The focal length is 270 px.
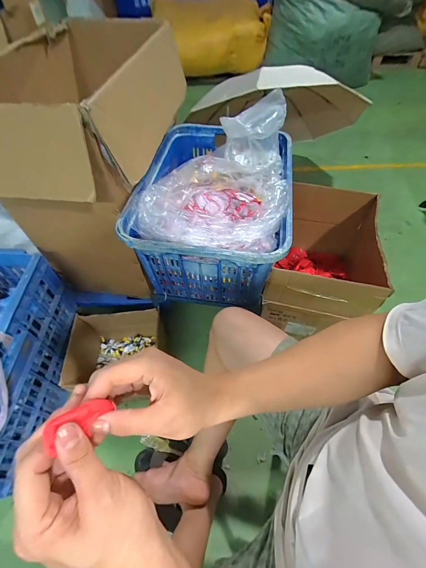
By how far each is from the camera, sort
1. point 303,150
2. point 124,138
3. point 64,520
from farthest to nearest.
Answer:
1. point 303,150
2. point 124,138
3. point 64,520

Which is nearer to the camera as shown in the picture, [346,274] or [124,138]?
[124,138]

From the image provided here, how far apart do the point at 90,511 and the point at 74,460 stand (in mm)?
34

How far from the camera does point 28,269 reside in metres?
0.77

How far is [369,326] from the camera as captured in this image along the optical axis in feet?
1.03

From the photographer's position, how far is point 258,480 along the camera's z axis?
839mm

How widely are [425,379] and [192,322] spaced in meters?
0.93

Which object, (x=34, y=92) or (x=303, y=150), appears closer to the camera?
(x=34, y=92)

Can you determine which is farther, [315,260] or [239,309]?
[315,260]

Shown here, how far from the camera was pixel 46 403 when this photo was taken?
900 millimetres

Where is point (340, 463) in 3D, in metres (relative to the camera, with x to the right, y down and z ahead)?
(0.128, 0.182, 0.270)

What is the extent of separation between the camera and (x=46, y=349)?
924 mm

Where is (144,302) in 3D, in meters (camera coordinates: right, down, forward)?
(-0.276, 0.073, 1.077)

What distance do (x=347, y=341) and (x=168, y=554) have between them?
25.3 cm

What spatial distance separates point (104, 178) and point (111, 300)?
566mm

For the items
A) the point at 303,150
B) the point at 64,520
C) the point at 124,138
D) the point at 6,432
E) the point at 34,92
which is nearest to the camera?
the point at 64,520

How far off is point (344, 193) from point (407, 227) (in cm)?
75.2

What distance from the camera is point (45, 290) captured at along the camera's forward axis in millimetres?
894

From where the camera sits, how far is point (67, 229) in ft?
2.59

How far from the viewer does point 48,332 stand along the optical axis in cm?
92.2

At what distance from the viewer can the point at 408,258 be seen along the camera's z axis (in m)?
1.31

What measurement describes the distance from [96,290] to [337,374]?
957mm

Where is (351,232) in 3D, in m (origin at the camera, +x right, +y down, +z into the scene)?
(0.609, -0.226, 1.172)
